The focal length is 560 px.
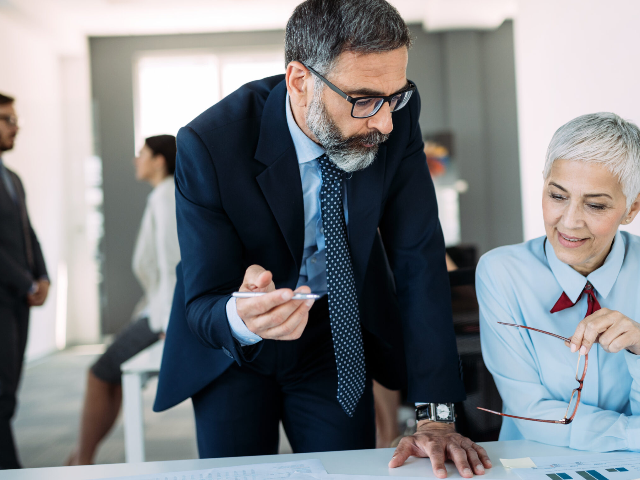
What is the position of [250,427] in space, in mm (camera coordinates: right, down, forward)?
(-168, 456, 1381)

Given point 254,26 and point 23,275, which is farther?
point 254,26

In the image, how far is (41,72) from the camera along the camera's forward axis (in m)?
6.82

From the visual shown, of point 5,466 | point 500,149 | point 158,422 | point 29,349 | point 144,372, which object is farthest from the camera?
point 500,149

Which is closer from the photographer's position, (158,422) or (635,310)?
(635,310)

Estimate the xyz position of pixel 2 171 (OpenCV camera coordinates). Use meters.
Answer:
(-1.88, -0.41, 3.41)

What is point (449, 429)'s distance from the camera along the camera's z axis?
3.96 feet

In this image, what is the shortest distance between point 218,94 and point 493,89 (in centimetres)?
354

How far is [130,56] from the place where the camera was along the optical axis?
7342mm

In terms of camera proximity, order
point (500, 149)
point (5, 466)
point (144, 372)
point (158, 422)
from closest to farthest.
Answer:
point (144, 372) < point (5, 466) < point (158, 422) < point (500, 149)

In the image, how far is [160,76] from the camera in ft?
24.1

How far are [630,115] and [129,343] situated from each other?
2.78 metres

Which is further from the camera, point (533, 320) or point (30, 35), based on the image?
point (30, 35)

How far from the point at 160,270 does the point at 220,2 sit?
4.56 m

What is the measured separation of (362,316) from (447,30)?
6710 mm

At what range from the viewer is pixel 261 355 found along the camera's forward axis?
4.49 feet

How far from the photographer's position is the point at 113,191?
23.9 feet

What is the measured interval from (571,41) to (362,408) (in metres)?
2.70

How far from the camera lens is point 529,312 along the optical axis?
129 cm

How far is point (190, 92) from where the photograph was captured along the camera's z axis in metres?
7.33

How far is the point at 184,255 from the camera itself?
4.21 feet

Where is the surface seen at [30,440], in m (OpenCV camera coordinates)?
(-1.86, 1.29, 3.69)

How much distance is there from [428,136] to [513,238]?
5.71 ft
